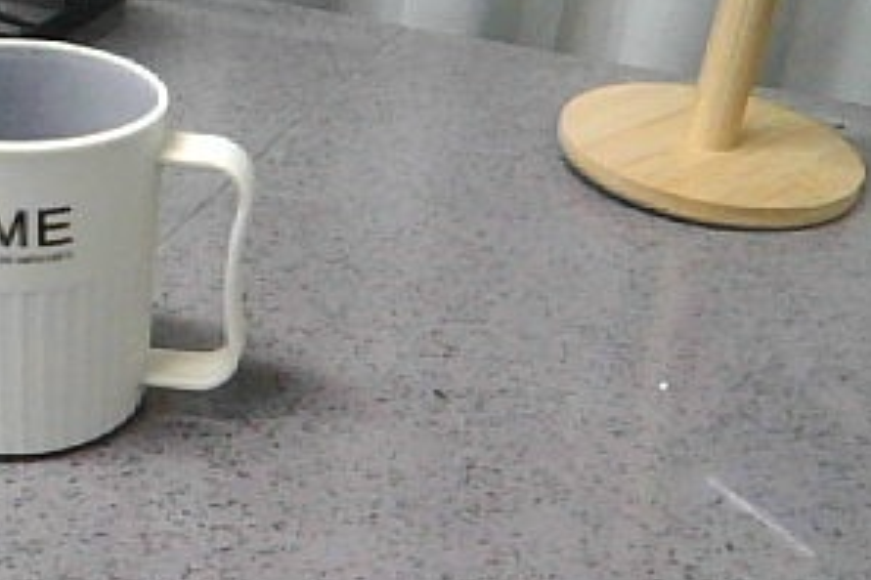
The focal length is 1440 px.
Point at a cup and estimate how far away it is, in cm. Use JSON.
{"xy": [16, 156], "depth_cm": 35.1}
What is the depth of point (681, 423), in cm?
44.5
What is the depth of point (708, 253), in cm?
55.1
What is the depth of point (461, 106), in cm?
67.1
